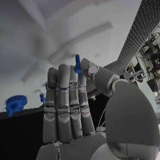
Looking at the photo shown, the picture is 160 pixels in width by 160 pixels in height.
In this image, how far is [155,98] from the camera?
2.026 m

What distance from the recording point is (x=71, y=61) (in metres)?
0.135

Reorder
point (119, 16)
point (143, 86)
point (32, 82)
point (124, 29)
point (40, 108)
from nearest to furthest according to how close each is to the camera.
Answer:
point (119, 16) < point (124, 29) < point (32, 82) < point (40, 108) < point (143, 86)

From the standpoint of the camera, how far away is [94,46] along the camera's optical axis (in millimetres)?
124

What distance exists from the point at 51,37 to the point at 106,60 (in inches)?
6.47

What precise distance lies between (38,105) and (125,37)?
35.7cm

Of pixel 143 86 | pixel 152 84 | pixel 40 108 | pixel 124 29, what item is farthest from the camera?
pixel 143 86

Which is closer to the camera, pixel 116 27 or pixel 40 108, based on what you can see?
pixel 116 27

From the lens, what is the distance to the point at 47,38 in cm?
8.2

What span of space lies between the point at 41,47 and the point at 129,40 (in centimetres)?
19.8

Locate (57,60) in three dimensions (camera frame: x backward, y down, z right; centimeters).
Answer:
(-12.1, -2.7, -4.0)

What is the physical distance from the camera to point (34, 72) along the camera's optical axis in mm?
118

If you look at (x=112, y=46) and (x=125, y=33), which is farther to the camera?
(x=112, y=46)

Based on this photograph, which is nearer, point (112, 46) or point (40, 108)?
point (112, 46)

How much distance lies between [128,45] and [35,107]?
1.312 feet

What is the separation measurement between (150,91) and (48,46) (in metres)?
3.914

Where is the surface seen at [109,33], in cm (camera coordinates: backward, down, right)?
(-10.5, -6.5, 4.5)

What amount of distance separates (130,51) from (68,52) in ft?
0.757

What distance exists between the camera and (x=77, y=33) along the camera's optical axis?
9.3cm

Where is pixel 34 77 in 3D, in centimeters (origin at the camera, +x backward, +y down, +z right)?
(-12.8, -0.7, -9.1)

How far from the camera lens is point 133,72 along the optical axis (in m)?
1.189

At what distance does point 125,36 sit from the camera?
0.129 m

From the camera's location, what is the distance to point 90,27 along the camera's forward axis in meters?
0.091
